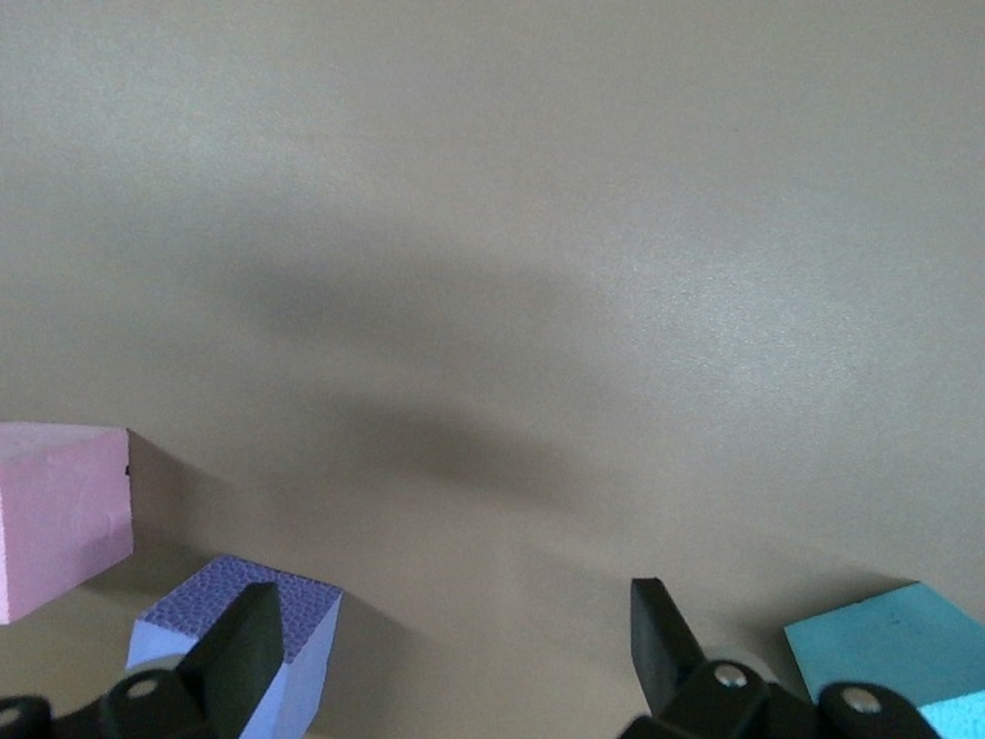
Which direction, right or left, is a sideways-moving arm going if it passes over the purple block near (66,527) before the light blue block near (904,639)? right
To start with the leftmost of the two items in the image, which should the arm pick up, the light blue block near (904,639) or the purple block near (66,527)? the purple block
A graduated filter darkens the photo progressively toward its bottom edge. Which of the light blue block near (904,639) or the purple block near (66,527) gets darkened more? the light blue block
